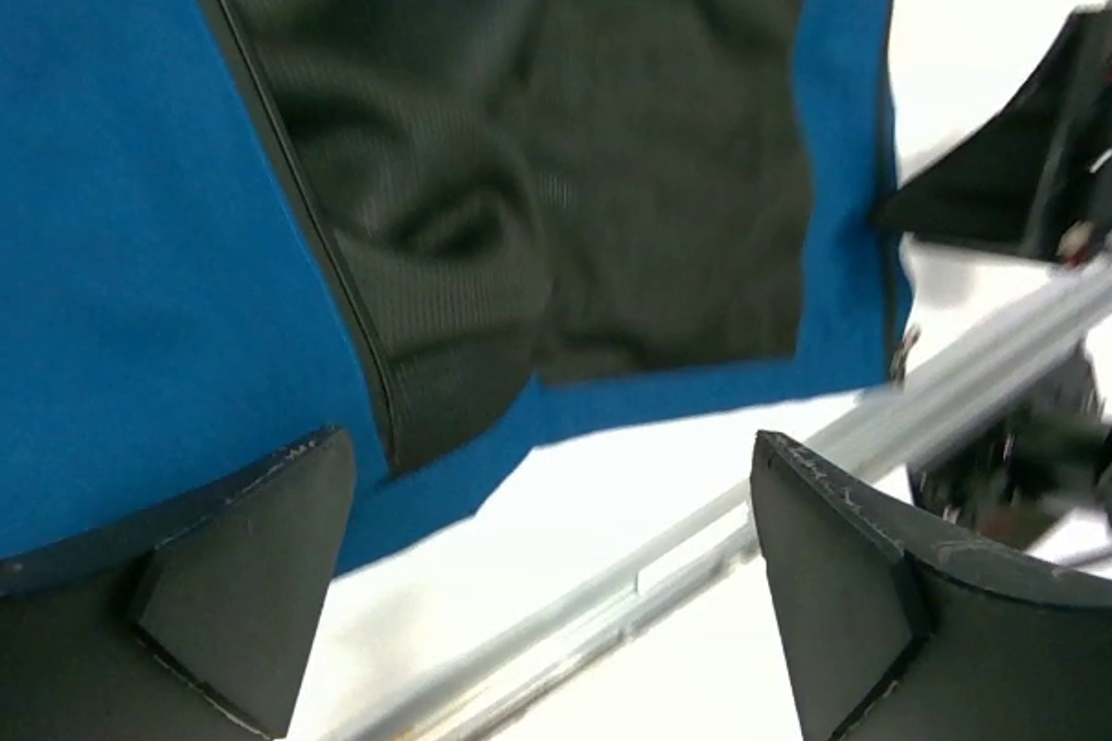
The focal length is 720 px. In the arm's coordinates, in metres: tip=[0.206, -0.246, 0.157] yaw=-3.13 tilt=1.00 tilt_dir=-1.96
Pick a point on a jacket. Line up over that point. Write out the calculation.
Jacket: pixel (147, 285)
Where the gripper would land: (371, 409)
Offset right in the image ≈ -0.072 m
Offset up in the image ≈ 0.037 m
Image right, in the arm's axes = (cos(yaw), sin(yaw)) = (cos(-3.13), sin(-3.13)) = (-1.000, -0.012)
Image up, in the arm's axes = (-sin(yaw), cos(yaw)) = (0.012, -1.000)
Move = offset right * image right + offset up * image up = -0.072 * (-1.000, -0.012) + 0.037 * (0.012, -1.000) = (0.072, -0.036) m
Goal = tip + move = (0.206, -0.246) + (0.072, -0.036) = (0.278, -0.282) m
Distance to move = sqrt(0.072^2 + (-0.036)^2) = 0.080 m
Already lined up (within 0.02 m)? 0.080 >= 0.02, so no
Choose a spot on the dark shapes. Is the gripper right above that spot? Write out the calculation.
Dark shapes: pixel (1048, 157)
Where the gripper would land: (371, 409)
Offset right in the image ≈ 0.247 m
Offset up in the image ≈ 0.101 m
Image right, in the arm's axes = (cos(yaw), sin(yaw)) = (cos(-3.13), sin(-3.13)) = (-1.000, -0.012)
Image up, in the arm's axes = (-sin(yaw), cos(yaw)) = (0.012, -1.000)
Move = offset right * image right + offset up * image up = 0.247 * (-1.000, -0.012) + 0.101 * (0.012, -1.000) = (-0.246, -0.104) m
Goal = tip + move = (0.206, -0.246) + (-0.246, -0.104) = (-0.040, -0.350) m
Distance to move = sqrt((-0.246)^2 + (-0.104)^2) = 0.267 m
Lined up (within 0.02 m)? 0.267 >= 0.02, so no
